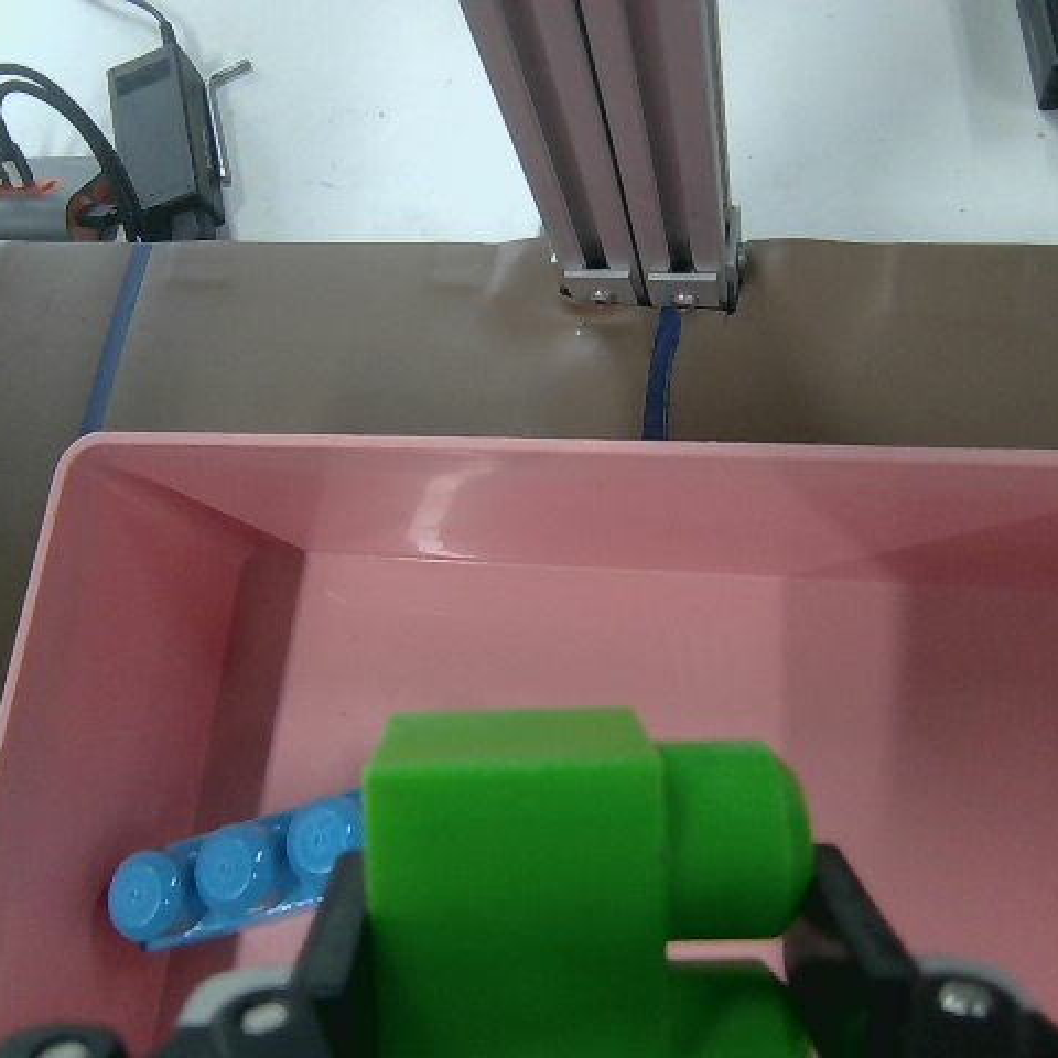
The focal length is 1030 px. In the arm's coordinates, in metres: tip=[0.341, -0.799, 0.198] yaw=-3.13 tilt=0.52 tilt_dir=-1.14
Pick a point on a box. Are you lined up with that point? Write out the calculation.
Box: at (962, 638)
Spot straight below the gripper: (584, 897)
Error right in the image ≈ 0.095 m
Error up in the image ≈ 0.079 m
Image right, in the arm's axes = (cos(yaw), sin(yaw)) = (cos(-3.13), sin(-3.13)) = (-1.000, -0.012)
Image up, in the arm's axes = (-sin(yaw), cos(yaw)) = (0.012, -1.000)
Move = error right · image right + error up · image up = 0.095 · (-1.000, -0.012) + 0.079 · (0.012, -1.000) = (-0.094, -0.080) m
Goal = tip + move = (0.341, -0.799) + (-0.094, -0.080) = (0.247, -0.879) m
Distance to move = √((-0.094)² + (-0.080)²) = 0.123 m
Lined up (within 0.02 m)? 0.123 ≥ 0.02, so no
